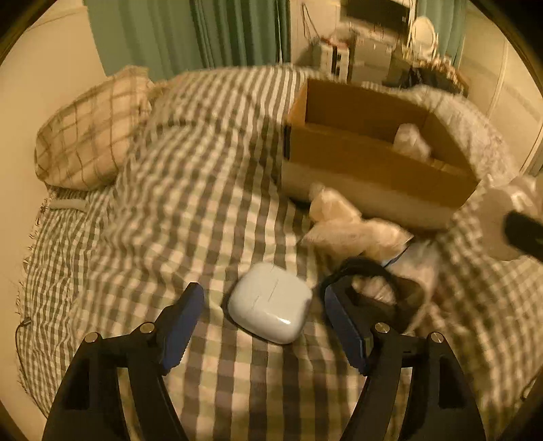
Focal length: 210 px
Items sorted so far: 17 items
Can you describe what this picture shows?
A gripper with dark fingers reaches over a patterned fabric cover holding a round white object, a looped black item, some crumpled pale material and an open cardboard box.

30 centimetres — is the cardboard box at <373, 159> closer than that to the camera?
Yes

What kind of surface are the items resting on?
They are resting on a rumpled, patterned fabric cover that looks like bedding.

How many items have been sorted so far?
17 items

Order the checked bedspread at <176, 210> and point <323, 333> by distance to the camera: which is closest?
Point <323, 333>

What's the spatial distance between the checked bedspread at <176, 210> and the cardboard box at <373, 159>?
17.5 centimetres

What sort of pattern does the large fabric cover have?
It has rows of small dark repeating marks on a light background.

